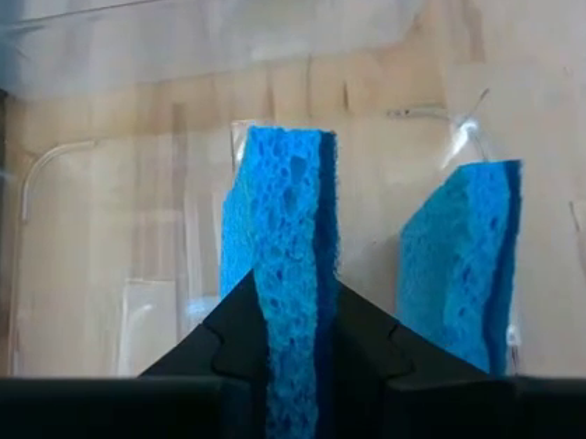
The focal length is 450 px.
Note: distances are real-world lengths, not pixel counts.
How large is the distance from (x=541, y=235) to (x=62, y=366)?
8.70 inches

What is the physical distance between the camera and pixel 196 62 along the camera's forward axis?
227 millimetres

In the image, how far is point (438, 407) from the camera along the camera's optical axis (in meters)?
0.05

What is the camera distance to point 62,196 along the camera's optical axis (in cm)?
21.9

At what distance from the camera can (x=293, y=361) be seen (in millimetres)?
74

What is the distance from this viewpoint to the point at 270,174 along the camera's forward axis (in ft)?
0.26

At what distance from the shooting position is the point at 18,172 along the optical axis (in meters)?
0.22

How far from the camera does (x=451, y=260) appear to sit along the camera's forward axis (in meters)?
0.10

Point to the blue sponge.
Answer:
[283,257]

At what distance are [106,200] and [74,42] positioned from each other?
0.304ft

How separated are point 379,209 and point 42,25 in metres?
0.21

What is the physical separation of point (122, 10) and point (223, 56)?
65 mm

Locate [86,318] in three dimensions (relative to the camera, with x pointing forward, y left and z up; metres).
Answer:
(0.207, 0.098, -0.047)

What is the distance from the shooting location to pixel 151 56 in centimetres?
22.9

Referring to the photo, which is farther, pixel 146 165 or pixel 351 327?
pixel 146 165

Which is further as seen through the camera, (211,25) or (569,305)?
(211,25)

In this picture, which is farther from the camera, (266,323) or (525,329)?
(525,329)

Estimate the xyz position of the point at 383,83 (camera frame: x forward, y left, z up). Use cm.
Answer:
(21.8, -4.2, 6.4)
